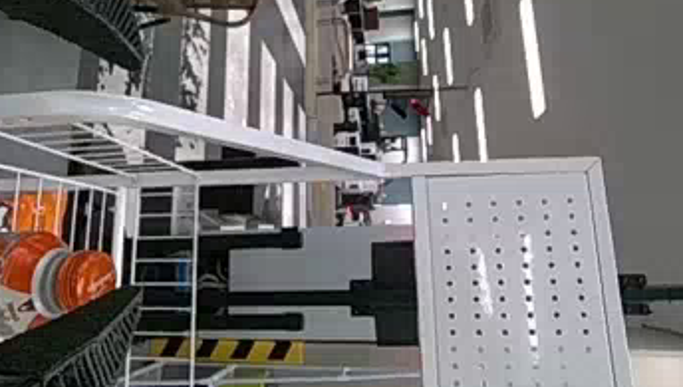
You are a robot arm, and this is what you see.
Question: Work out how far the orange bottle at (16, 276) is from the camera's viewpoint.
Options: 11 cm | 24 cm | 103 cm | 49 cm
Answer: 24 cm

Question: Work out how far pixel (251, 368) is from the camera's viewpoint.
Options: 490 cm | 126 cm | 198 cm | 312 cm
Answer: 198 cm

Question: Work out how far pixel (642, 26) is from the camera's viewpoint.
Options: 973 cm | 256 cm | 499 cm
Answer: 256 cm

